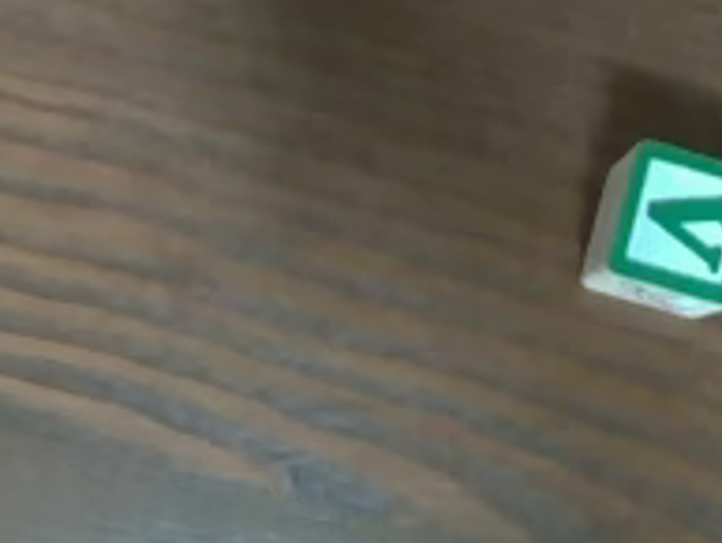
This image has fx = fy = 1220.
What's the z-distance of the point at (69, 196) from the camera?
A) 26.2 inches
B) 17.4 inches
C) 7.7 inches
D) 11.6 inches
D)

Along the viewing direction, how far away is the point at (476, 28)?
A) 8.0 inches
B) 11.8 inches
B)

What distance is the point at (390, 421) from the camera at?
A) 11.3 inches
B) 5.5 inches
C) 1.3 inches
D) 2.7 inches
A)

From where this photo was taken, how far away is the point at (102, 499)?
A) 4.9 inches
B) 11.3 inches
C) 7.4 inches
D) 17.1 inches
B)

how far between the point at (390, 421) and the point at (46, 308)
A) 3.3 inches
B) 1.8 inches
C) 1.0 inches
A)

Depth estimate for the point at (383, 477), please.
A) 23.9 inches
B) 5.3 inches
C) 11.3 inches
D) 50.8 inches
C)

For this image, determine the depth of the point at (667, 533).
A) 6.8 inches
B) 4.1 inches
C) 11.2 inches
D) 18.4 inches
C)

What's the depth to the point at (46, 308)?
A) 11.5 inches
B) 5.4 inches
A)

